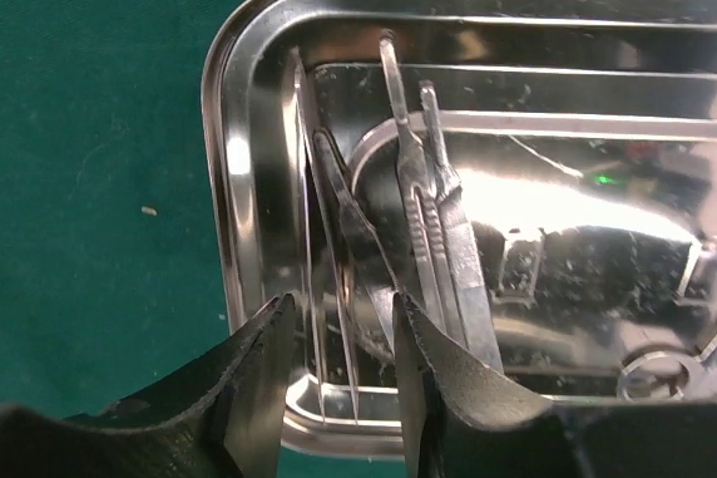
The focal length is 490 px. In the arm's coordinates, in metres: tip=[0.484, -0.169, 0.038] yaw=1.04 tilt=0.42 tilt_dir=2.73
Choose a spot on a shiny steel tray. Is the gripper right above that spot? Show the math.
Shiny steel tray: at (604, 114)
Going straight down, the gripper lands at: (348, 275)
Gap right in the picture ≈ 0.072 m
Gap up in the picture ≈ 0.055 m
Picture right, in the arm's axes = (cos(yaw), sin(yaw)) = (cos(1.04), sin(1.04)) = (0.506, 0.862)
Picture up, in the arm's axes = (-sin(yaw), cos(yaw)) = (-0.862, 0.506)
Move = gap right × picture right + gap up × picture up = 0.072 × (0.506, 0.862) + 0.055 × (-0.862, 0.506) = (-0.011, 0.090) m
Target = tip + move = (0.484, -0.169) + (-0.011, 0.090) = (0.473, -0.079) m
Length of the move = √((-0.011)² + 0.090²) = 0.091 m
Lined up (within 0.02 m)? 0.091 ≥ 0.02, so no
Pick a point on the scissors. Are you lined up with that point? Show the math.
Scissors: at (710, 374)
Going straight down, the gripper lands at: (348, 275)
Gap right in the picture ≈ 0.128 m
Gap up in the picture ≈ -0.036 m
Picture right, in the arm's axes = (cos(yaw), sin(yaw)) = (cos(1.04), sin(1.04)) = (0.506, 0.862)
Picture up, in the arm's axes = (-sin(yaw), cos(yaw)) = (-0.862, 0.506)
Move = gap right × picture right + gap up × picture up = 0.128 × (0.506, 0.862) + (-0.036) × (-0.862, 0.506) = (0.096, 0.092) m
Target = tip + move = (0.484, -0.169) + (0.096, 0.092) = (0.580, -0.077) m
Length of the move = √(0.096² + 0.092²) = 0.133 m
Lined up (within 0.02 m)? 0.133 ≥ 0.02, so no
